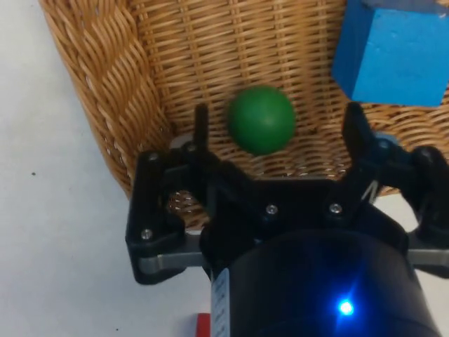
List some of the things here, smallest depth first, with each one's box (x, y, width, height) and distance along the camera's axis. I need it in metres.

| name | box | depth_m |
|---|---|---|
| blue block | [332, 0, 117, 107] | 0.220 |
| green ball | [228, 86, 67, 69] | 0.258 |
| brown wicker basket | [40, 0, 409, 194] | 0.265 |

